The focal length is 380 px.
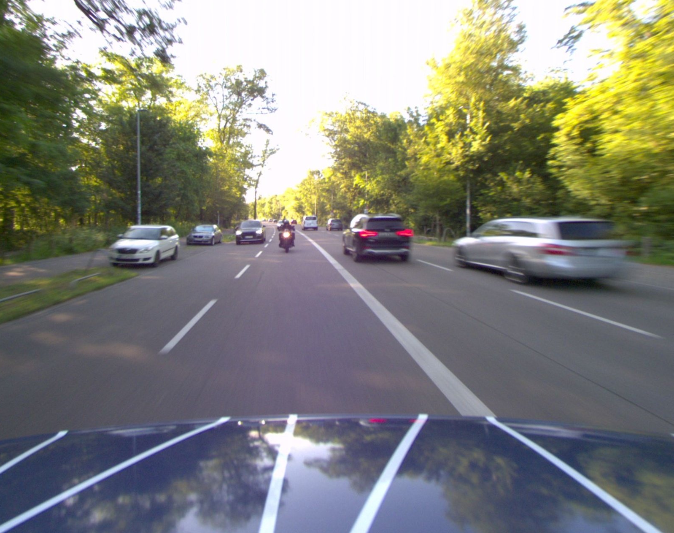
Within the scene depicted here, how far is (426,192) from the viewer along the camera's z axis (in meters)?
22.6

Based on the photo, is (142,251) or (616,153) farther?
(616,153)

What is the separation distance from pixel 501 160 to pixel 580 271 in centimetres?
2280

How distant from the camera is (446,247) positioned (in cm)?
2068

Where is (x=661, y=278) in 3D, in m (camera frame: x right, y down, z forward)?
(4.84, 0.13, 6.53)

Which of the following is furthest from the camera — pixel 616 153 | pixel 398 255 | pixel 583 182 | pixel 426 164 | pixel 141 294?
pixel 426 164

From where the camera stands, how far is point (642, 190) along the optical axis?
60.5 ft

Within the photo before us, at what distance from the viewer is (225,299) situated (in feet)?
26.8

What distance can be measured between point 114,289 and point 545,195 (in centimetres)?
2040

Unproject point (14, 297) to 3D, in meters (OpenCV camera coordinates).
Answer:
(-7.12, 0.70, 7.78)

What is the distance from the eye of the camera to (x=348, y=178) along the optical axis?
205 feet

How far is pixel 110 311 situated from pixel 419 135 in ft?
77.2

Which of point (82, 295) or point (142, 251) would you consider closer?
point (82, 295)

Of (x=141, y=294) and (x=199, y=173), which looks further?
(x=199, y=173)

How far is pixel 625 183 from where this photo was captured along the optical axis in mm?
19382

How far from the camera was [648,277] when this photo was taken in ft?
21.5

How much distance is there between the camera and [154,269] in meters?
13.1

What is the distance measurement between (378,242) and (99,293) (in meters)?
7.33

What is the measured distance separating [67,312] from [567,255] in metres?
9.51

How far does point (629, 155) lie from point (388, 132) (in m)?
35.4

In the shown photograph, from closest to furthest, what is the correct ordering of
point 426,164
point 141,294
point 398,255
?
1. point 141,294
2. point 398,255
3. point 426,164

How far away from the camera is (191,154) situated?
36.9m

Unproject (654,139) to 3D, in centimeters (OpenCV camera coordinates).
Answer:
(1328, -553, 1755)
